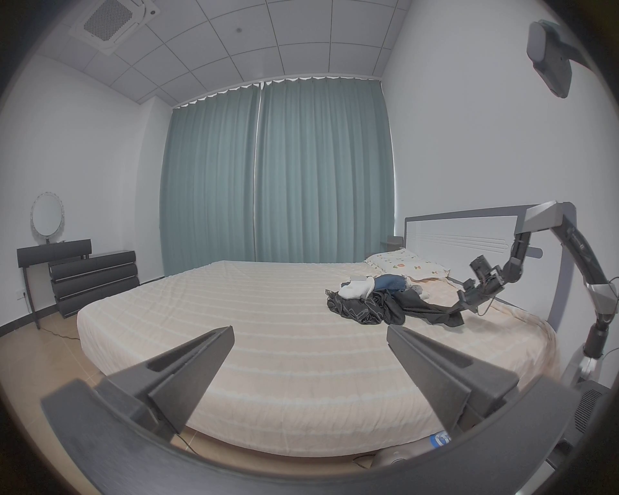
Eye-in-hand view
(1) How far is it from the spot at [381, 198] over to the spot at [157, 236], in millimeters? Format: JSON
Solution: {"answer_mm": 3235}
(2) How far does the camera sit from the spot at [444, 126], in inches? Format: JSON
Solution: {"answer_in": 31.5}
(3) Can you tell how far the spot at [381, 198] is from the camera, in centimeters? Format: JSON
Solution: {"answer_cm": 187.9}
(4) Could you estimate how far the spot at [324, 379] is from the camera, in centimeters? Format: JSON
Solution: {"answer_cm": 32.1}
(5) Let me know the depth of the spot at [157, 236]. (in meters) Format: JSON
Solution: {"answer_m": 2.023}
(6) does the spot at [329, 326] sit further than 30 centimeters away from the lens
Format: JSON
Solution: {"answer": true}
